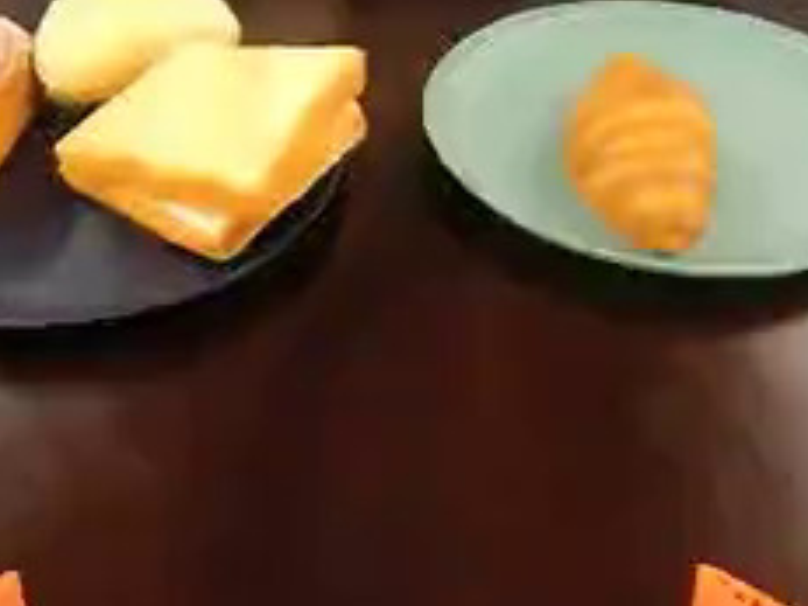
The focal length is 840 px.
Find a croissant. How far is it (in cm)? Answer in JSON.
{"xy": [638, 155], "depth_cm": 38.2}
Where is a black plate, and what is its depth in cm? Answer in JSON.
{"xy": [19, 288], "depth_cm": 37.0}
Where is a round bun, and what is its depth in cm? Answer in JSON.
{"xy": [131, 26], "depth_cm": 43.3}
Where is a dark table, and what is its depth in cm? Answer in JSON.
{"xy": [362, 576], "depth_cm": 28.2}
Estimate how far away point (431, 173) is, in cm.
43.2
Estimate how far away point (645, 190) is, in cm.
37.7
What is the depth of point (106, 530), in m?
0.29
